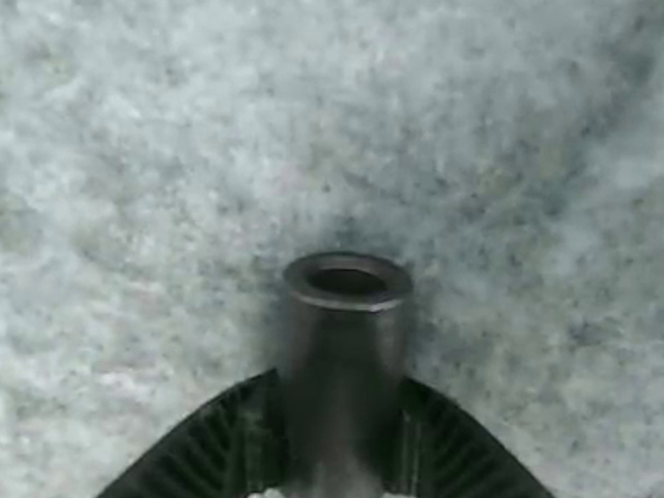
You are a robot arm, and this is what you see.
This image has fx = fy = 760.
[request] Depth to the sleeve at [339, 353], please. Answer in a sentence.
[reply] Along the camera's viewing axis, the sleeve at [339, 353] is 10.1 cm out.
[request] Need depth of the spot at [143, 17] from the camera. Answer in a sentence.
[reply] Looking through the camera, the spot at [143, 17] is about 10.3 cm away.
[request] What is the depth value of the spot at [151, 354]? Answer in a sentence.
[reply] The z-distance from the camera to the spot at [151, 354] is 12.1 cm.
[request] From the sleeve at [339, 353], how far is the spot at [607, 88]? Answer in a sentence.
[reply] Going straight from the sleeve at [339, 353] to the spot at [607, 88] covers 5.0 cm.
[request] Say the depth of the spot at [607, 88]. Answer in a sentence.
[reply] Along the camera's viewing axis, the spot at [607, 88] is 10.0 cm out.
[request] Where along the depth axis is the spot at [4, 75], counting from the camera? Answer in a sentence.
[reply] The range from the camera to the spot at [4, 75] is 10.7 cm.
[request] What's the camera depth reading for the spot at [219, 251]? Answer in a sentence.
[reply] The spot at [219, 251] is at a depth of 11.4 cm.
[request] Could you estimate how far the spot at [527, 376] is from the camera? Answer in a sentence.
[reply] From the lens, the spot at [527, 376] is about 11.6 cm away.
